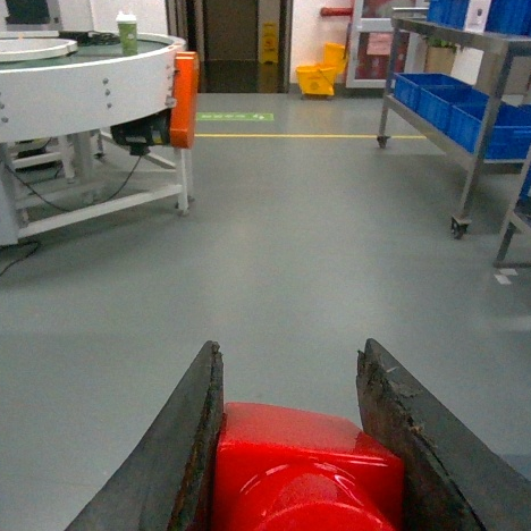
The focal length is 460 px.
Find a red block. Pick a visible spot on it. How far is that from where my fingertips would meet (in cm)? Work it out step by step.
Where the fingertips would meet: pixel (284, 373), depth ≈ 10.1 cm
Red block: pixel (296, 469), depth ≈ 7.2 cm
Forward = object depth - fingertip depth = 7.2 - 10.1 = -2.9 cm
Right of the fingertips ≈ -0.1 cm
Down from the fingertips ≈ 0.8 cm
Distance = sqrt(forward^2 + right^2 + down^2) = sqrt((-2.9)^2 + (-0.1)^2 + 0.8^2) = 3.0 cm
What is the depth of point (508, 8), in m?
2.201
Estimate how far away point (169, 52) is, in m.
2.023
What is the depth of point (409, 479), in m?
0.076
